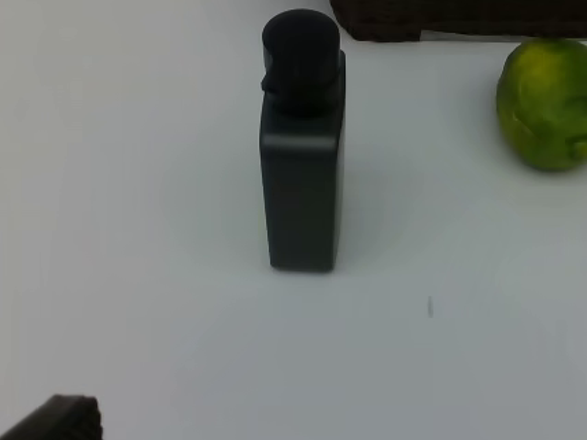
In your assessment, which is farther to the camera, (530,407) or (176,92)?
(176,92)

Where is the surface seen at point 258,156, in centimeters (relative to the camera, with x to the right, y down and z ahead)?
(-2.0, -3.6, 48.2)

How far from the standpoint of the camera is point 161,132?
0.495m

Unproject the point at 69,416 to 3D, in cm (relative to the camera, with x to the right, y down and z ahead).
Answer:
(-2.7, 2.4, 10.4)

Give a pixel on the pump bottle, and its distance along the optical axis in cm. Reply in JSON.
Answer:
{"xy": [301, 154], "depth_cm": 34.8}

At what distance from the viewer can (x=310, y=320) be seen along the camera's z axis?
16.49 inches

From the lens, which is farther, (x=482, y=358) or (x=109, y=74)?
(x=109, y=74)

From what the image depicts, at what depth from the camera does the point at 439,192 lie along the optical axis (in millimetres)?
467

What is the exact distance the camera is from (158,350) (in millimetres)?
410

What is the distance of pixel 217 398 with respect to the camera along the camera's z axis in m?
0.395

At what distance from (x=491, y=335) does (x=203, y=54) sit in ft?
0.840

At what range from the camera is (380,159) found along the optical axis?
1.580 feet

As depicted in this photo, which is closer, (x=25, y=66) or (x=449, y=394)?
(x=449, y=394)

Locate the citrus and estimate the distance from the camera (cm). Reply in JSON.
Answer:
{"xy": [557, 103], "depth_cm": 43.7}

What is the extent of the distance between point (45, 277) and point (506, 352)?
0.235 meters

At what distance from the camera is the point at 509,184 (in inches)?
18.48

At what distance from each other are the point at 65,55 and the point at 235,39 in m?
0.106

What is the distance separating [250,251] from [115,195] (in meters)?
0.084

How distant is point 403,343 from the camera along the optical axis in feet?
1.345
